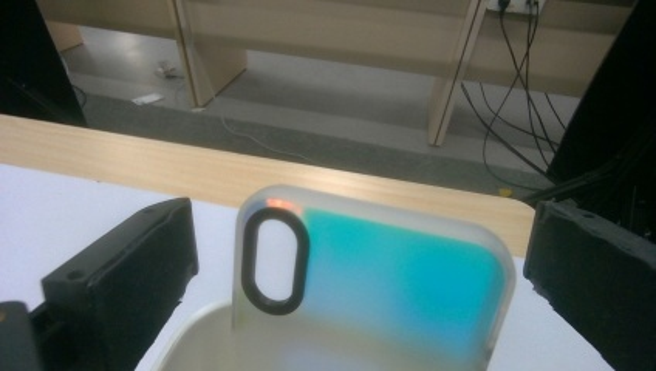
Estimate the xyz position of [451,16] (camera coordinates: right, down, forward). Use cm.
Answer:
(45.1, -62.4, 122.7)

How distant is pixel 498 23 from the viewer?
1193 mm

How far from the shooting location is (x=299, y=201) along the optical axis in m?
0.089

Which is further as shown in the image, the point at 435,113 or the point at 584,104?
the point at 435,113

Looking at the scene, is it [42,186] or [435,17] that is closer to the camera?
[42,186]

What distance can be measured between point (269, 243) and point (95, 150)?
0.364 metres

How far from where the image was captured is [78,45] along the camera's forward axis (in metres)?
2.206

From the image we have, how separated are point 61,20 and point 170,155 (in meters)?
1.755

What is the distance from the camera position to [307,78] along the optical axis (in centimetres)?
203.2

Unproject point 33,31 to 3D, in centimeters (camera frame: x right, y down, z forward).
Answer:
(-91.9, -48.2, 104.4)

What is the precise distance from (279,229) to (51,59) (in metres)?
1.411

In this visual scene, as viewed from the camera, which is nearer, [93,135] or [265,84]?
[93,135]

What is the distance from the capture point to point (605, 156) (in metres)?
0.998

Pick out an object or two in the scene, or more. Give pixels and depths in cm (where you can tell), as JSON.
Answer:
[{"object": "bin", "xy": [192, 331]}, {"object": "teal phone case", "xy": [372, 279], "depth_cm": 9.1}]

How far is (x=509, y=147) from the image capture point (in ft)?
5.159

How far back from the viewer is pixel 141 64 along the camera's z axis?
6.716 feet

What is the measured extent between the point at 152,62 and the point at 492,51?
190.5 cm

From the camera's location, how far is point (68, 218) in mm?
264
